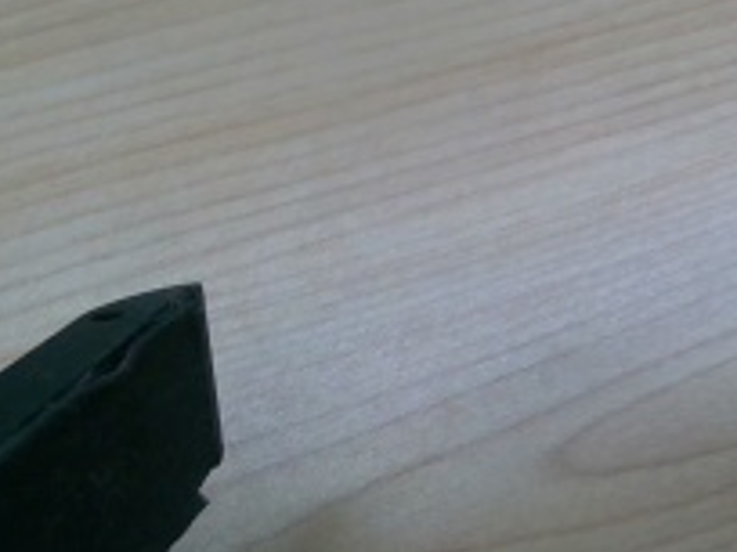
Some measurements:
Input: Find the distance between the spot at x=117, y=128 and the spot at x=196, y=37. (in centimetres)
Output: 2.5 centimetres
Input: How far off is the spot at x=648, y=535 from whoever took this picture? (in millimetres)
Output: 105 millimetres
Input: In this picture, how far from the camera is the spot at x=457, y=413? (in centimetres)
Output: 11.8 centimetres
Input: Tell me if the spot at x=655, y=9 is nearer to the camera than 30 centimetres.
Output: yes
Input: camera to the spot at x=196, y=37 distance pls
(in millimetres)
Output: 162 millimetres
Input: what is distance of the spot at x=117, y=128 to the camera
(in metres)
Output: 0.153 metres
